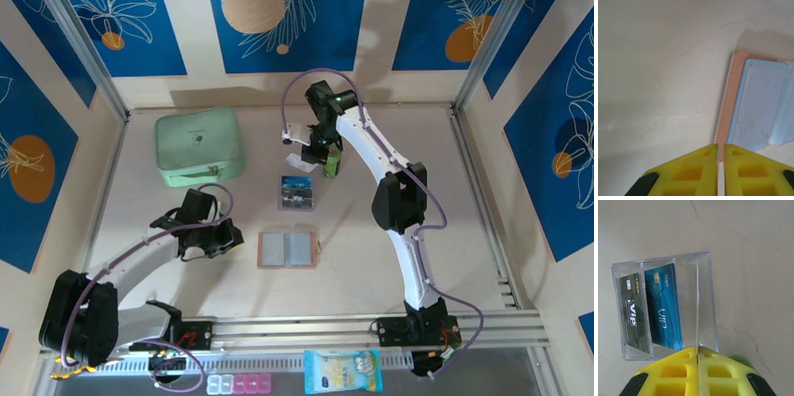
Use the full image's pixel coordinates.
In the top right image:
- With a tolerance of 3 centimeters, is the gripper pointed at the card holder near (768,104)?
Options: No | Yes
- No
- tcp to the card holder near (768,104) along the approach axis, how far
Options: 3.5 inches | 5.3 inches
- 3.5 inches
